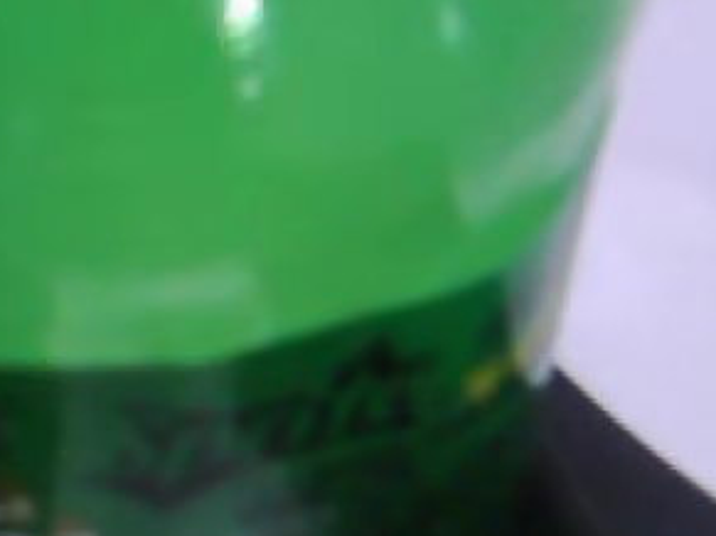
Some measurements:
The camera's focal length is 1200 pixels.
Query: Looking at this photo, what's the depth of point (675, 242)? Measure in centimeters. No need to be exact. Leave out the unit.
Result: 41
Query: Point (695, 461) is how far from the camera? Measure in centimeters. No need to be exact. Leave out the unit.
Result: 35
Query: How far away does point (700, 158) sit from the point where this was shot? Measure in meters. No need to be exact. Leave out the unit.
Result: 0.43
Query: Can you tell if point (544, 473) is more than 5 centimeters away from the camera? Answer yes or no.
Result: yes
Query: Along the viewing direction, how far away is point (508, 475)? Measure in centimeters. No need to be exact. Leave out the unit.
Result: 9
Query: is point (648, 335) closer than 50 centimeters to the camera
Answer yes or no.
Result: yes
